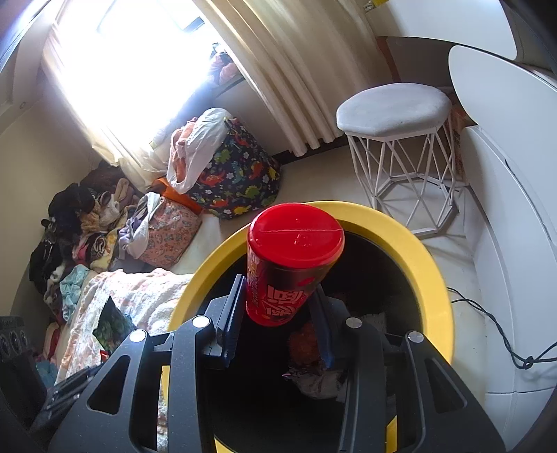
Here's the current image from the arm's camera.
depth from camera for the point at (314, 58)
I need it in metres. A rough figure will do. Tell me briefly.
Around 0.77m.
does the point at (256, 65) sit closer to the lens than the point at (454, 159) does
No
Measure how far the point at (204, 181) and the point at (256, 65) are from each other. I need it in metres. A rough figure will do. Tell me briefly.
0.64m or so.
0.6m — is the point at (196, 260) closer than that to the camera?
No
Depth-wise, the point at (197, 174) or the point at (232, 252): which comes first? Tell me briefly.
the point at (232, 252)
